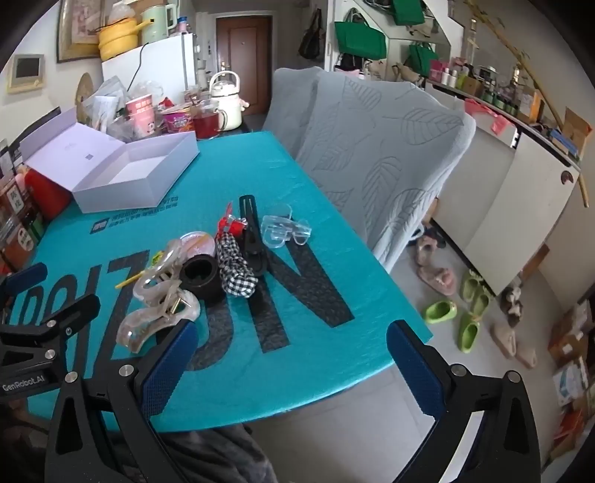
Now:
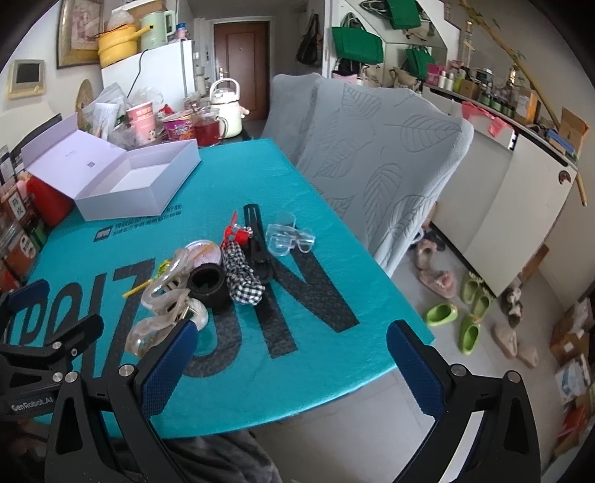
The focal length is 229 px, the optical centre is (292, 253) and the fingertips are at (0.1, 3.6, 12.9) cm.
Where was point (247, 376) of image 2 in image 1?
[237, 370]
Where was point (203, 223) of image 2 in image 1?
[198, 214]
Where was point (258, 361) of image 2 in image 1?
[249, 355]
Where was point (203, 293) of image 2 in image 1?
[195, 285]
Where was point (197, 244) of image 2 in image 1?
[191, 236]
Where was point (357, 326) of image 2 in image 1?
[353, 321]
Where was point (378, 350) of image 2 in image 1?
[373, 345]
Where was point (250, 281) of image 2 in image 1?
[243, 273]
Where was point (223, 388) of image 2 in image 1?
[212, 381]
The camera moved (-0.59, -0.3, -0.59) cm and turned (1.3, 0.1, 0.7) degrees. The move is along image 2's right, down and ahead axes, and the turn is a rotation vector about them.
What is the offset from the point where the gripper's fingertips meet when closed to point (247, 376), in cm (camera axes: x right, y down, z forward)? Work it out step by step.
Same point in image 1: (237, 370)
Lens distortion: large, but it has little effect on this depth
Corrected for the turn = (237, 370) rotated by (-1.3, -0.1, -0.7) degrees = (237, 377)
Disparity in x = 237 − 247 = -10 px
Pixels from centre = 237 − 292 = -55 px
Depth = (focal length × move right − pixels from centre × move ahead) / disparity = (229 × (-0.59) − (-55) × (-0.59)) / (-10) = (-135.11 − 32.45) / (-10) = -167.56 / (-10) = 16.8 cm
Right of the camera ≈ -3.7 cm
Down from the camera ≈ 10.3 cm
Offset = (right, down, depth) − fingertips = (-3.7, 10.3, 16.8) − (0.1, 3.6, 12.9) = (-3.8, 6.7, 3.9) cm
Between the fingers? no
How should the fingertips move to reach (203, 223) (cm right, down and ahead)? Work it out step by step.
Same point in image 1: (198, 214)
Lens distortion: small
Corrected for the turn = (198, 214) rotated by (-1.3, -0.1, -0.7) degrees = (197, 220)
Disparity in x = 197 − 203 = -6 px, too small to triangulate
Estimated depth ≈ 31.9 cm
Right of the camera ≈ -13.2 cm
Down from the camera ≈ -4.5 cm
Offset = (right, down, depth) − fingertips = (-13.2, -4.5, 31.9) − (0.1, 3.6, 12.9) = (-13.3, -8.1, 19.0) cm
Between the fingers? no
